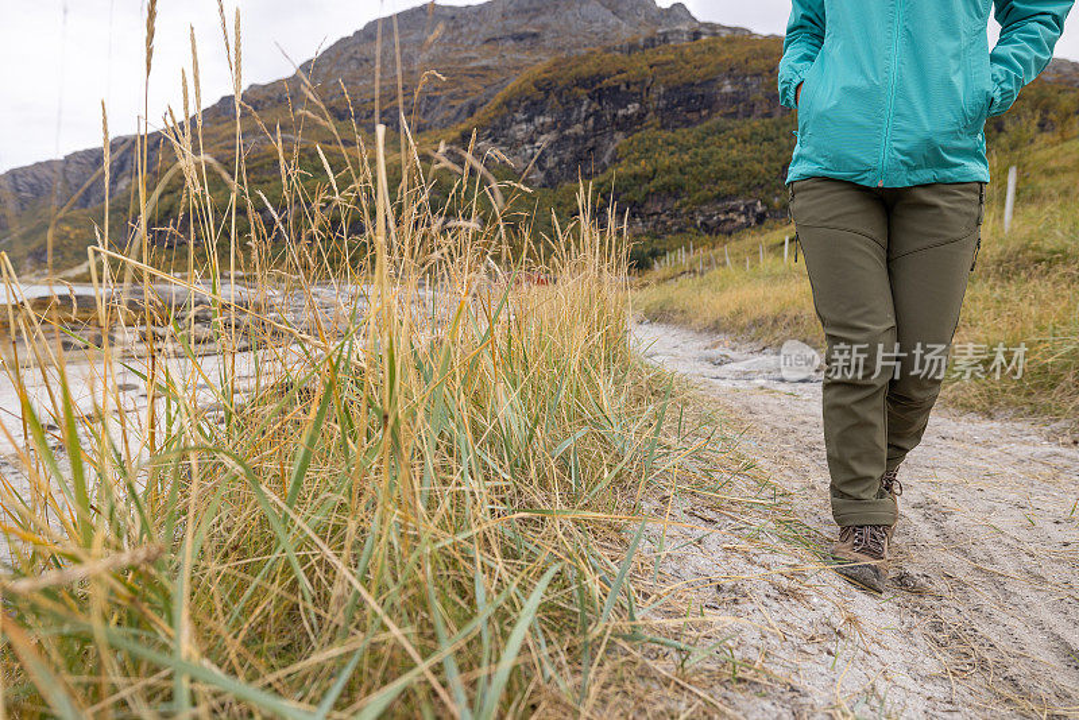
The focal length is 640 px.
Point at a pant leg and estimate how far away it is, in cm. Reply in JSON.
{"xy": [850, 332], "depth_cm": 143.9}
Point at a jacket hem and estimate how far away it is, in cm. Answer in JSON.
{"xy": [892, 182], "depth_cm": 141.7}
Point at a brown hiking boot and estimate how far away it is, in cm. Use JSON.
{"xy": [863, 554], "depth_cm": 141.1}
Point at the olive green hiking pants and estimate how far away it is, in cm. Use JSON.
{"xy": [884, 318], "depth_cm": 143.0}
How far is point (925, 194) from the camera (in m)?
1.42
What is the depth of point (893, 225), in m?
1.50
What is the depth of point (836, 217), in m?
1.46
